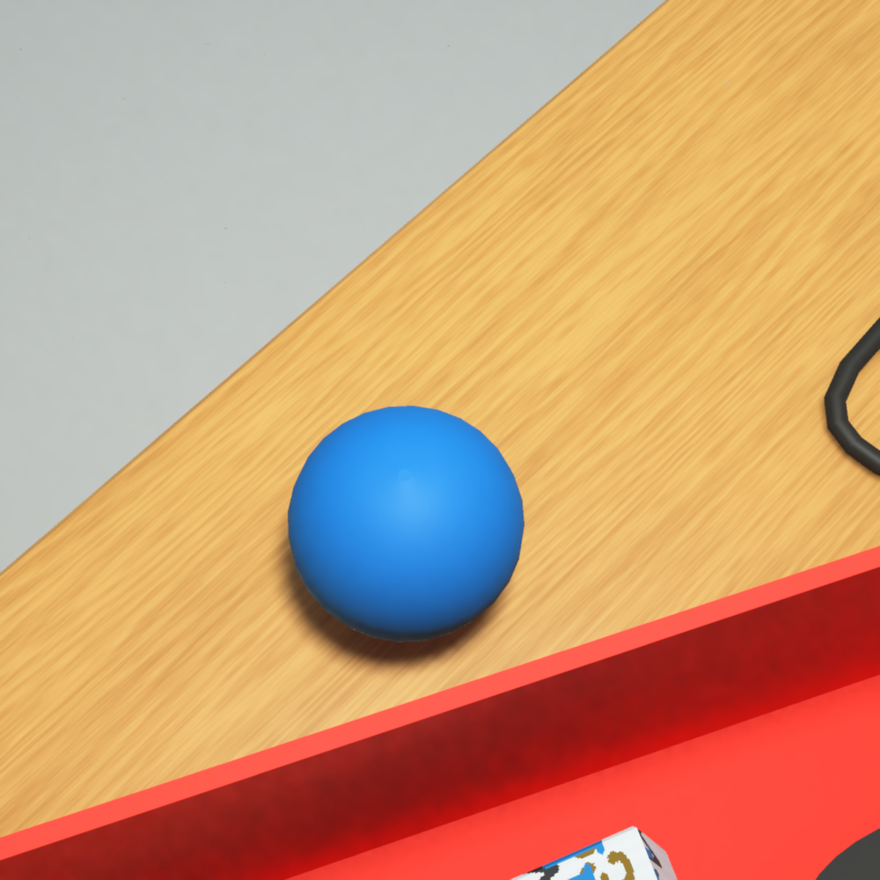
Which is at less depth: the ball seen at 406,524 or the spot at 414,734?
the spot at 414,734
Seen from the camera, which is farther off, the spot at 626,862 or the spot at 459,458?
the spot at 459,458
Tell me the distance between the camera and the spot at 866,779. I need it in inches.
about 17.6 inches
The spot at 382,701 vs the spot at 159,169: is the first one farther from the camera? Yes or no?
no
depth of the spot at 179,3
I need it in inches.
about 59.6 inches
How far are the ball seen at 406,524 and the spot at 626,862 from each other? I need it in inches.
about 4.6 inches
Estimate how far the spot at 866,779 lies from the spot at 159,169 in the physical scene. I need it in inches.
about 43.6 inches
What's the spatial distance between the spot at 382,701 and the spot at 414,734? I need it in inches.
about 4.6 inches
